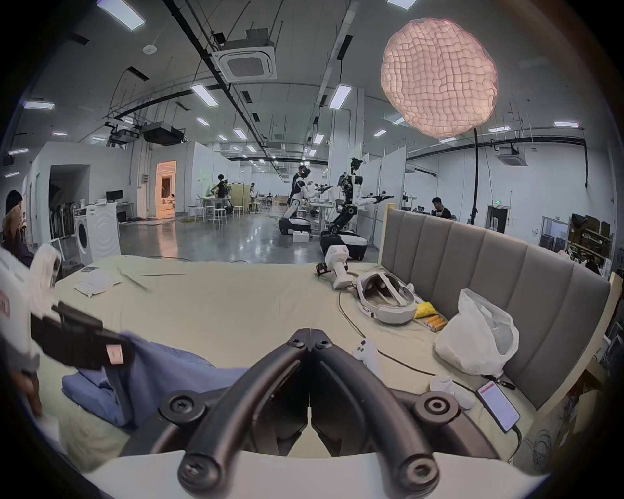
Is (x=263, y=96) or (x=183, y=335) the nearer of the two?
(x=183, y=335)

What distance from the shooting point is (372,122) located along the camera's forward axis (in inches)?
218.11

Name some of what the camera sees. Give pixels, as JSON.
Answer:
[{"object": "large glowing paper-like lamp", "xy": [439, 75]}, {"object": "white plastic bag", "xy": [479, 337]}, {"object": "grey padded headboard", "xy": [489, 270]}]

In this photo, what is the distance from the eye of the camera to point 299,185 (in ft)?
12.650

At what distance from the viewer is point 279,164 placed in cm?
645.7

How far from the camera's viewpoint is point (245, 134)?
605.6cm

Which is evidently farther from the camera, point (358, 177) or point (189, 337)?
point (358, 177)

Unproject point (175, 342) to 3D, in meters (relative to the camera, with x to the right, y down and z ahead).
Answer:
(-0.367, 0.248, 0.363)

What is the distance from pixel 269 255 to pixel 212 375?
2.454m

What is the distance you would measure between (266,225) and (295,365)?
16.354 feet

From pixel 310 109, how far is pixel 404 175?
531.0 centimetres

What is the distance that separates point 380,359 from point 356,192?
234.1cm

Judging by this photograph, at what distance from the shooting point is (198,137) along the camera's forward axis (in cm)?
559.3

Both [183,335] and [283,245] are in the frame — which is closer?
[183,335]

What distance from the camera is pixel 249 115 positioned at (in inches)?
219.58

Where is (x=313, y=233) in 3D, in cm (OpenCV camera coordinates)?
(2.0, -35.9, 413.1)

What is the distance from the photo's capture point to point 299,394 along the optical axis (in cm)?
7.8

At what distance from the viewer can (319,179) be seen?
6400 millimetres
